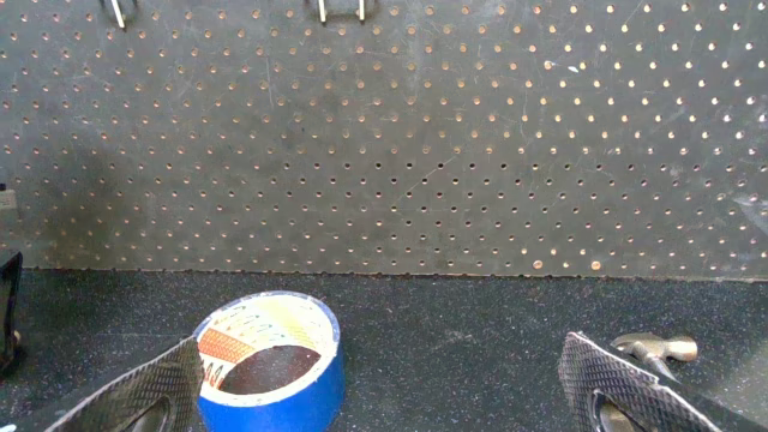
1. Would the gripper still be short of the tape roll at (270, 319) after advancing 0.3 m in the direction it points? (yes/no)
No
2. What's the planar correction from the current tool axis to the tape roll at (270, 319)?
0.082 m to the left, then 0.120 m down
